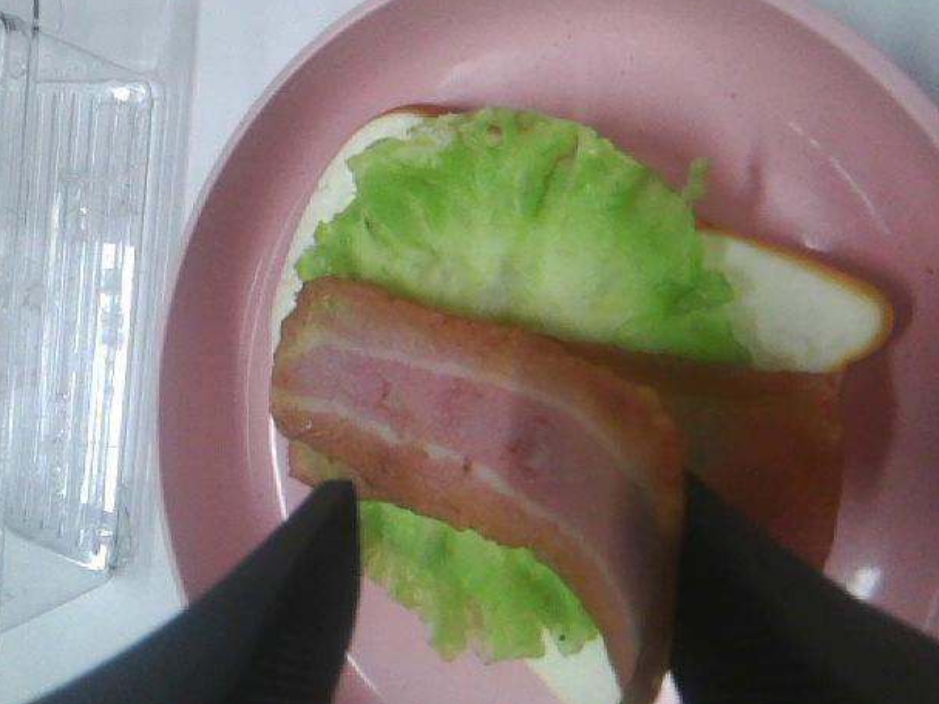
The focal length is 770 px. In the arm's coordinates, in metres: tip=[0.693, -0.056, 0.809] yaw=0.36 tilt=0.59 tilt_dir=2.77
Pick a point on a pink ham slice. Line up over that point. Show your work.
Pink ham slice: at (471, 423)
Where the gripper would land: (602, 467)
Error right in the picture ≈ -0.018 m
Error up in the picture ≈ 0.012 m
Picture right, in the arm's axes = (cos(yaw), sin(yaw)) = (cos(0.36), sin(0.36)) = (0.936, 0.352)
Picture up, in the arm's axes = (-sin(yaw), cos(yaw)) = (-0.352, 0.936)
Move = error right × picture right + error up × picture up = -0.018 × (0.936, 0.352) + 0.012 × (-0.352, 0.936) = (-0.021, 0.005) m
Target = tip + move = (0.693, -0.056) + (-0.021, 0.005) = (0.672, -0.051) m
Length of the move = √((-0.021)² + 0.005²) = 0.022 m
Already lined up (within 0.02 m)? 0.022 ≥ 0.02, so no
